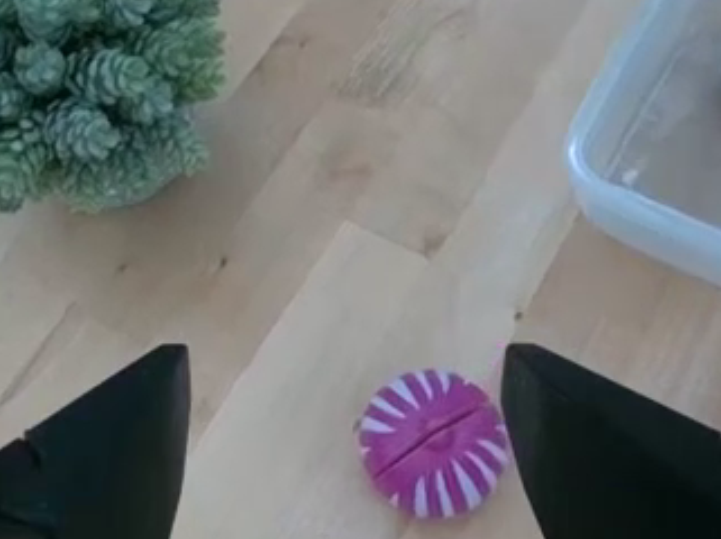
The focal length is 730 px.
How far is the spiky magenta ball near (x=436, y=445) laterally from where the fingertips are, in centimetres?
Right by 4.4 cm.

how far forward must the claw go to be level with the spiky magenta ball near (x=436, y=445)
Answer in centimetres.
12.6 cm.

